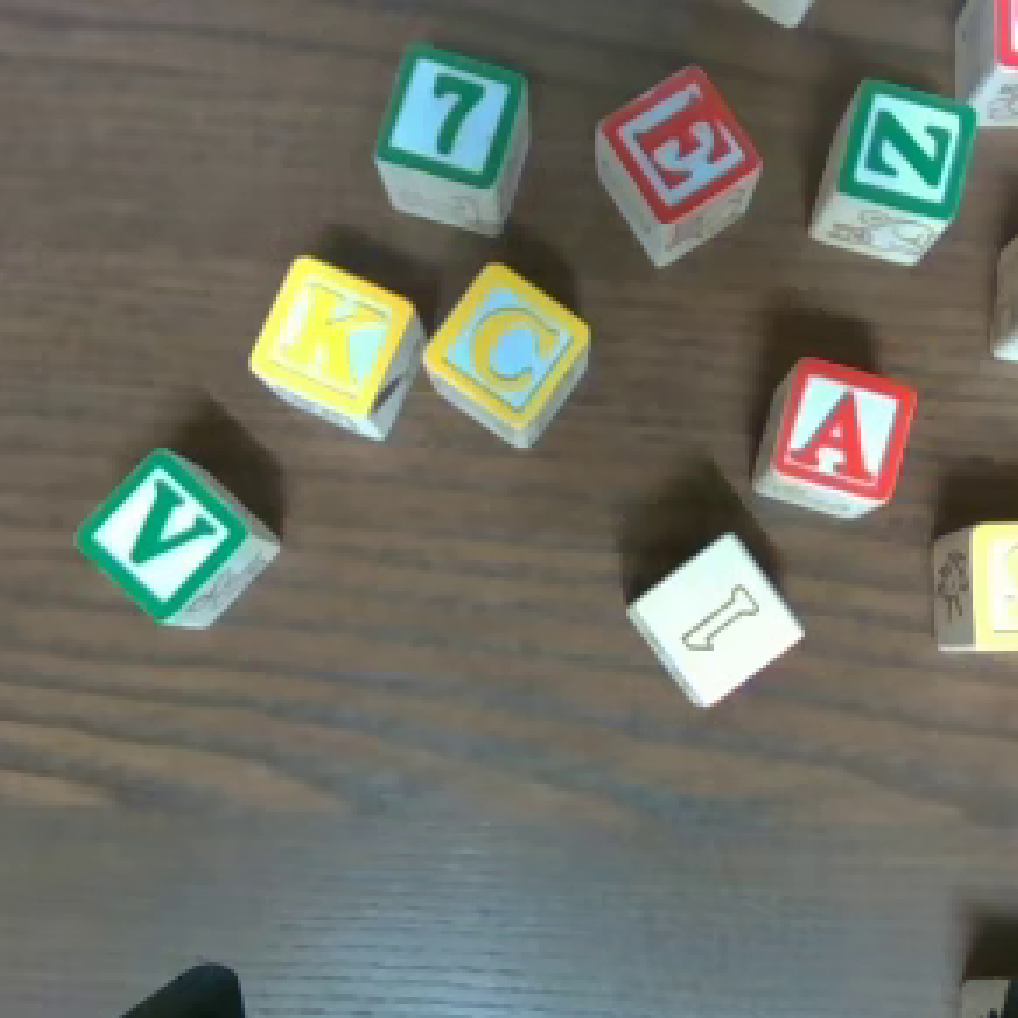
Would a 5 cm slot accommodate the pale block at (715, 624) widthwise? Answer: yes
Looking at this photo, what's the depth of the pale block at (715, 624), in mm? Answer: It's 265 mm away.
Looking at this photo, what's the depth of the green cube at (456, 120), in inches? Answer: Depth: 10.5 in.
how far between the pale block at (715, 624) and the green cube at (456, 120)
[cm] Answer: Estimated: 13.3 cm.
